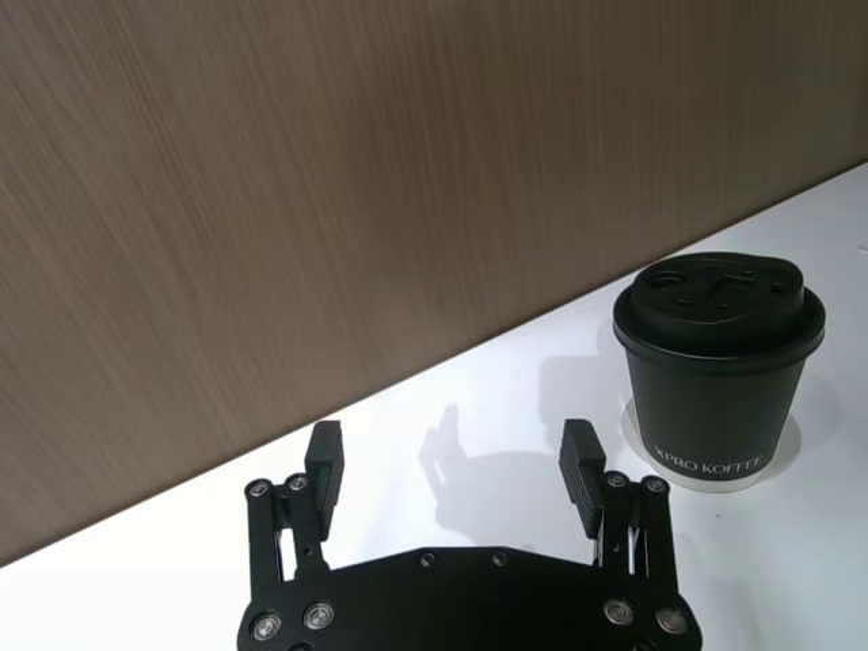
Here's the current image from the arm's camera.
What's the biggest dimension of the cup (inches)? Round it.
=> 5 inches end to end.
